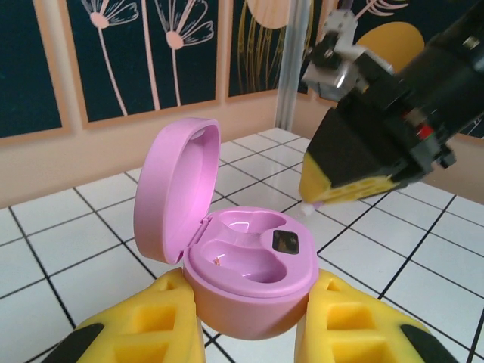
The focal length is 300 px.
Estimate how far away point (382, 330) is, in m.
0.061
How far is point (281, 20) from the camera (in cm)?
79.7
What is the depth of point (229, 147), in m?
0.770
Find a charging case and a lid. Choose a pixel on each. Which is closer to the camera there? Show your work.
Charging case: pixel (251, 270), depth ≈ 9.0 cm
Lid: pixel (160, 187), depth ≈ 6.8 cm
Comparison: 6.8 < 9.0
Closer to the camera: lid
